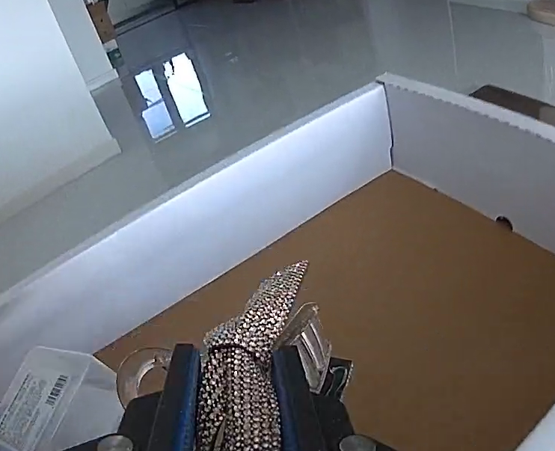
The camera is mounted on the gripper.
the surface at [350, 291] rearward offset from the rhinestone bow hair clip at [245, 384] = 24.3 centimeters
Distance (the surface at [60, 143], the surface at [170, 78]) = 102.5 centimeters
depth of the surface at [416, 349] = 29.4 centimeters
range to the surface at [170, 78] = 268.3 centimeters
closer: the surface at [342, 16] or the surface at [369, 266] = the surface at [369, 266]
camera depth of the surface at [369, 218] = 40.4 centimeters
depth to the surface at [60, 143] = 186.5 centimeters
